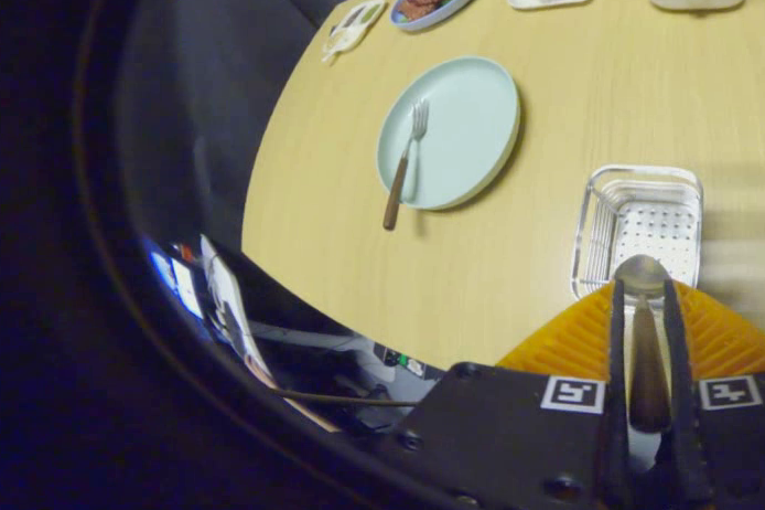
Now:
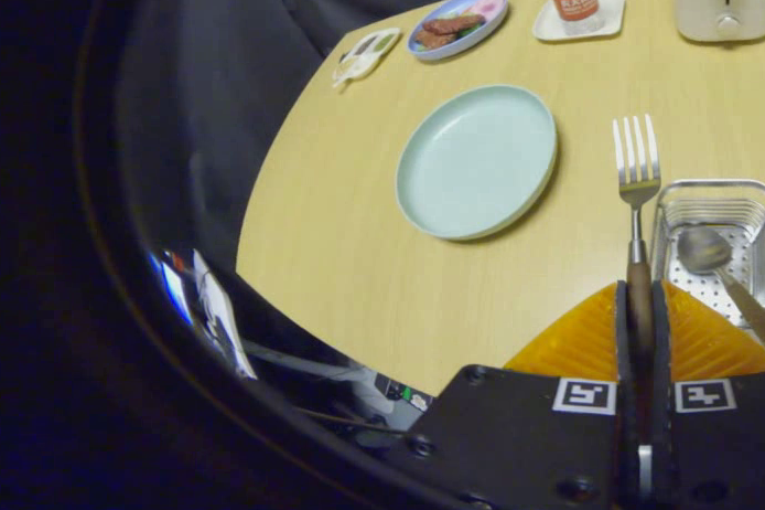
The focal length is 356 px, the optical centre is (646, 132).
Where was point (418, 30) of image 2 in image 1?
[401, 1]
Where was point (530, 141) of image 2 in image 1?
[494, 113]
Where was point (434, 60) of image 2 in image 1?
[416, 30]
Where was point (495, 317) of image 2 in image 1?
[463, 281]
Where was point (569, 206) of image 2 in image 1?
[531, 176]
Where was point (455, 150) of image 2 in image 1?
[431, 122]
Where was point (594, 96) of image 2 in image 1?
[561, 66]
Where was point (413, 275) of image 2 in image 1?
[395, 242]
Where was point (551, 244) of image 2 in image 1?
[512, 213]
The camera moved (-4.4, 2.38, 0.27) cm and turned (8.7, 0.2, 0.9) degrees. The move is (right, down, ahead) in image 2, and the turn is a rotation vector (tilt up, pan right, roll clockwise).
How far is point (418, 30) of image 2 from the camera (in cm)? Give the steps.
In image 1: (401, 1)
Lens distortion: too large to triangulate
Depth by eye ≈ 56.6 cm
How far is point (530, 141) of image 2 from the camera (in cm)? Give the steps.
In image 1: (494, 113)
Lens distortion: too large to triangulate
Depth by eye ≈ 37.7 cm
